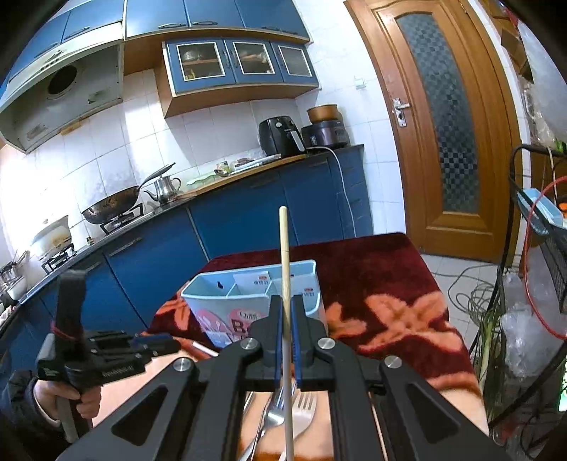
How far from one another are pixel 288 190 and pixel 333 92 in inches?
37.92

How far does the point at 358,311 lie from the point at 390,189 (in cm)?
135.2

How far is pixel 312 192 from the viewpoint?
3.827 ft

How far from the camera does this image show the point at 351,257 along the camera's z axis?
0.45 metres

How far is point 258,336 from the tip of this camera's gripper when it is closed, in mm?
43

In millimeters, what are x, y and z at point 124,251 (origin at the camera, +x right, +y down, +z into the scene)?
(-584, 19, 638)

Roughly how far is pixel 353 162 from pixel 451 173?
0.68 meters

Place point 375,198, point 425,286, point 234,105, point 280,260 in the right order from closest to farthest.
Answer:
point 425,286 → point 280,260 → point 234,105 → point 375,198

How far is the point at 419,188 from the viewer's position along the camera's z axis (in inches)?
44.54

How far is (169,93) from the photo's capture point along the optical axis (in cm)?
79.8

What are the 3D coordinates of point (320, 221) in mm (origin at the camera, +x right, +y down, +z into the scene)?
(208, -144, 1241)

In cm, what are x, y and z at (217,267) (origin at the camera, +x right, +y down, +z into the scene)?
(-18.8, 5.9, 59.0)

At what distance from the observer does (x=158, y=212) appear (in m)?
0.69

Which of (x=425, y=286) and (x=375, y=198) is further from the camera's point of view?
(x=375, y=198)

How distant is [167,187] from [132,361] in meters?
1.14

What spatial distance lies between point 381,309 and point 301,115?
179.8 centimetres

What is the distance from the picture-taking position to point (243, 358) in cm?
7.1

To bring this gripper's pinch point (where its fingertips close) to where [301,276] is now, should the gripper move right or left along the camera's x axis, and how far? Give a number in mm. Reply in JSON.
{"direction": "right", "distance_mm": 22}

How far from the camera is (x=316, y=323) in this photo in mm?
97

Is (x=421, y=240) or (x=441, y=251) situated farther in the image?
(x=421, y=240)

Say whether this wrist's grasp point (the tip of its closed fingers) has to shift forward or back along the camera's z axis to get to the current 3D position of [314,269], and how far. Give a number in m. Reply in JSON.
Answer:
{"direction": "forward", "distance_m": 0.130}

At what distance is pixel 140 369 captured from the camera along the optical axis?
138 mm

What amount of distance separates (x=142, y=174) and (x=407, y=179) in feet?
5.26

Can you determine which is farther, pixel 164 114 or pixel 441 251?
pixel 441 251

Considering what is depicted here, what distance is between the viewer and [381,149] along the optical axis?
128.1cm

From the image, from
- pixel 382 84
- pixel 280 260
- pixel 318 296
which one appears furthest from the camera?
pixel 382 84

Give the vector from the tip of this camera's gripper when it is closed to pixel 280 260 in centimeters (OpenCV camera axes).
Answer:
(-1.1, -0.1, 39.8)
